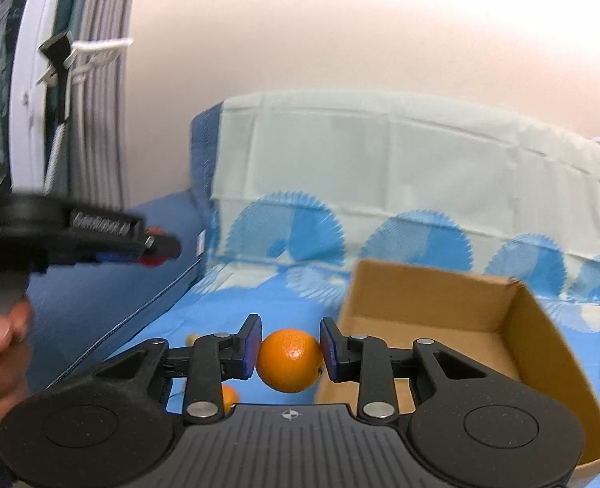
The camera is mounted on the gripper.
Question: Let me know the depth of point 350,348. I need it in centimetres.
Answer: 10

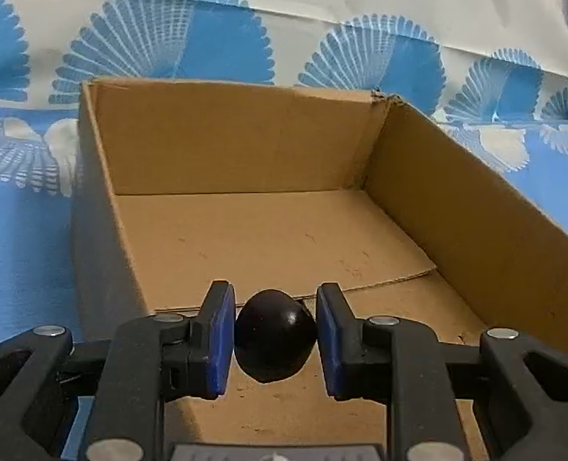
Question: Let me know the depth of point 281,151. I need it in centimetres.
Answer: 47

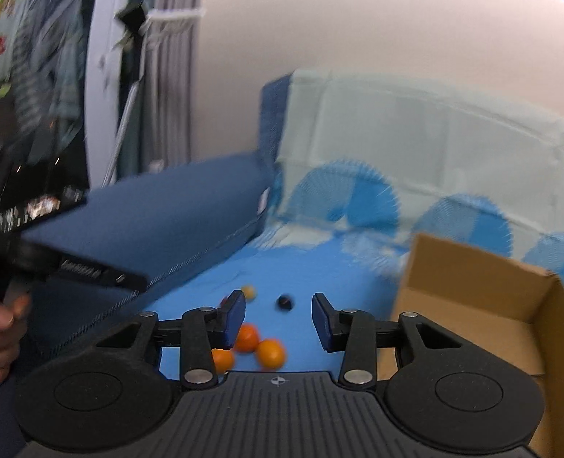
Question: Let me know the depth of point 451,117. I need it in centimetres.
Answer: 48

